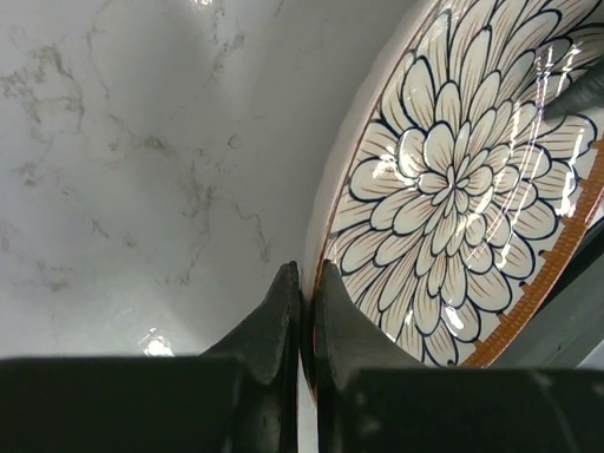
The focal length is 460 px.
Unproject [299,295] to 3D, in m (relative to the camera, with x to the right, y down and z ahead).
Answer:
(-0.001, 0.017, 0.114)

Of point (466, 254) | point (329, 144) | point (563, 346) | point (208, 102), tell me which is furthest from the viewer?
point (563, 346)

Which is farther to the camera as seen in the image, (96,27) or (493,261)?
(493,261)

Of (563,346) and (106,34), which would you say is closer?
(106,34)

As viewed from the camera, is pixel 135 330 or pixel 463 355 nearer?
pixel 135 330

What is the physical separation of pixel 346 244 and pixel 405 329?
0.064 m

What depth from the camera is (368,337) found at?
0.283 ft

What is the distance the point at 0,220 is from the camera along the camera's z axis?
124 mm

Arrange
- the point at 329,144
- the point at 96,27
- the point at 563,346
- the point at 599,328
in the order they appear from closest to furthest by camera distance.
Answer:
the point at 96,27, the point at 329,144, the point at 563,346, the point at 599,328

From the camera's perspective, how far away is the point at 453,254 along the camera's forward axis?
209mm

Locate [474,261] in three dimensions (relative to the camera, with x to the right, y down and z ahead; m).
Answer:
(0.081, 0.016, 0.216)

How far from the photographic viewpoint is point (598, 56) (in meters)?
0.188

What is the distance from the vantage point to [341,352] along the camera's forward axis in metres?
0.079

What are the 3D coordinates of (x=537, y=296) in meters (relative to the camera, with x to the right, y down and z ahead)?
(0.117, 0.035, 0.227)

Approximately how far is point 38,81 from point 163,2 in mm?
38

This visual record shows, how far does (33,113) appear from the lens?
118 mm

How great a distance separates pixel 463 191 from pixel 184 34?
0.127 metres

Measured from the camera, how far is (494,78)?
173mm

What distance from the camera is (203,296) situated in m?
0.168

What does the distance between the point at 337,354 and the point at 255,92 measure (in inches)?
3.84

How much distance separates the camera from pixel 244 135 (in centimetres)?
15.2

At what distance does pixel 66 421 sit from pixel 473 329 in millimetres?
216
